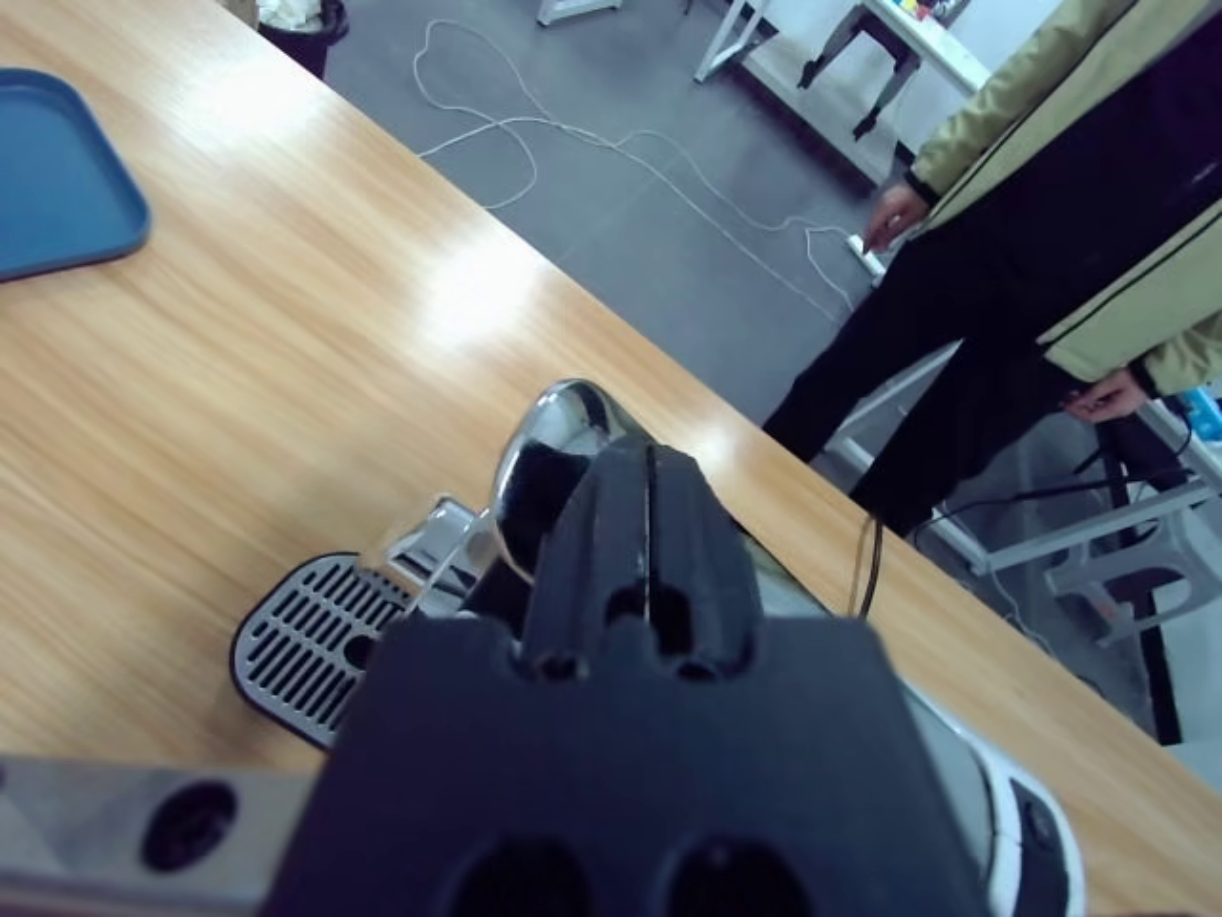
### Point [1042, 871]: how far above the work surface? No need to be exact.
9 inches

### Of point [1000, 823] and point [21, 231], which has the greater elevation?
point [1000, 823]

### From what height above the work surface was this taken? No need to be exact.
13 inches

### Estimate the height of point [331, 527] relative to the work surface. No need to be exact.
0 inches

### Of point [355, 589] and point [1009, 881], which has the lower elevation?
point [355, 589]

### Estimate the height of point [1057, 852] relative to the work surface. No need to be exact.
9 inches

